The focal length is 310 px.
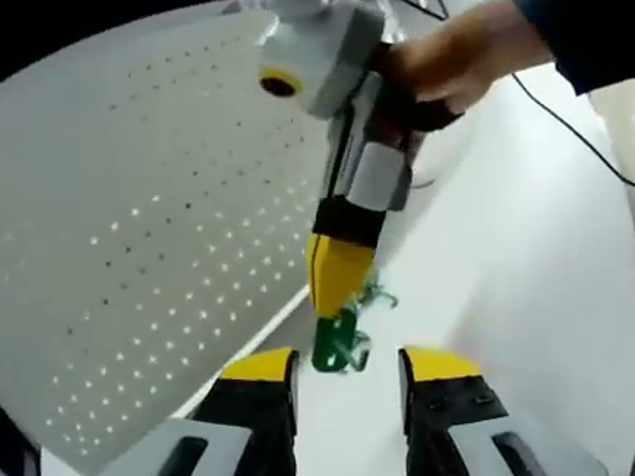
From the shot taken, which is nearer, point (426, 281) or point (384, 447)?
point (384, 447)

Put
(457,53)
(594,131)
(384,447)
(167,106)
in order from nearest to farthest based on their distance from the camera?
(457,53)
(384,447)
(167,106)
(594,131)

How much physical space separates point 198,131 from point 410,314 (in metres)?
0.29

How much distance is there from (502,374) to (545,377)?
0.110ft

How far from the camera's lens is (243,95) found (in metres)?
0.34

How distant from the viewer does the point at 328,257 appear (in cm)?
15.6

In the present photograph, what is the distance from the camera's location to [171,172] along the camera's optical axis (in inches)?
11.34

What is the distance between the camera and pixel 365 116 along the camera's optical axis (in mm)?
142

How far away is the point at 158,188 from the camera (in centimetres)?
28.0

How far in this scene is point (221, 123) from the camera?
0.32 m

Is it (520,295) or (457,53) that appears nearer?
(457,53)

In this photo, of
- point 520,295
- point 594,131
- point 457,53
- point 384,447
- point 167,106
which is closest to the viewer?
point 457,53

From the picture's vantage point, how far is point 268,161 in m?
0.37

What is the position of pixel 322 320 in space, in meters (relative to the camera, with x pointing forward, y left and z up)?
(0.176, -0.002, -0.047)

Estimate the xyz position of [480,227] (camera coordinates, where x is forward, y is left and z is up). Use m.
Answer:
(0.348, -0.201, 0.009)

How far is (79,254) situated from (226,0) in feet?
11.92

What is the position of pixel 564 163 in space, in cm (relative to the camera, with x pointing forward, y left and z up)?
(35.4, -37.5, 10.4)

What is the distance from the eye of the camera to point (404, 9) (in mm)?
4131

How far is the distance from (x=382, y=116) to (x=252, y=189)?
23.9cm

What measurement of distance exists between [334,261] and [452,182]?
413 mm

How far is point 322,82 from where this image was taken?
0.504 ft

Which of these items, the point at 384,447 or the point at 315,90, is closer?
the point at 315,90

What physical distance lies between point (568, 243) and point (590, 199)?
0.09 metres
